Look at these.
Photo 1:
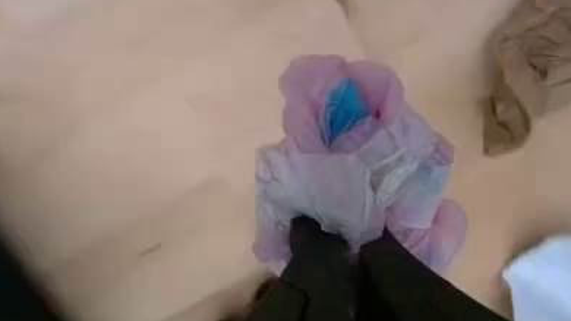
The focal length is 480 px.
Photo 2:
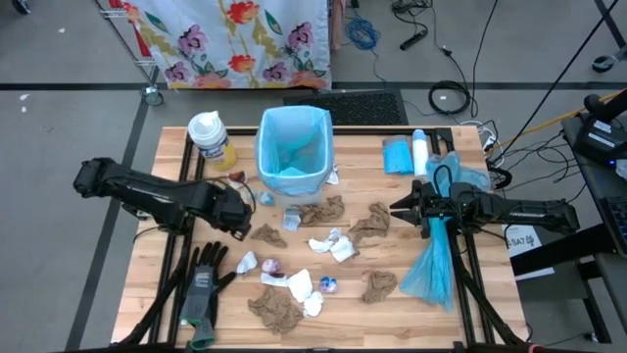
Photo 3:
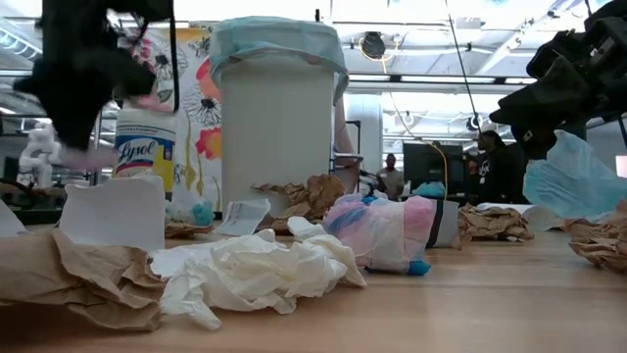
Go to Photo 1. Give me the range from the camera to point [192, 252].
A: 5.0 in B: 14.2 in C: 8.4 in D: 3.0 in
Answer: C: 8.4 in
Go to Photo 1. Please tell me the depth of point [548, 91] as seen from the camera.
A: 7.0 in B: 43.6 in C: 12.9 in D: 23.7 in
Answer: A: 7.0 in
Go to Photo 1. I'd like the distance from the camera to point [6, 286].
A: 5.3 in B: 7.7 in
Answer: B: 7.7 in
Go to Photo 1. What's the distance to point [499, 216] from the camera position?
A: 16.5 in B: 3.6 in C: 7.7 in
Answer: C: 7.7 in
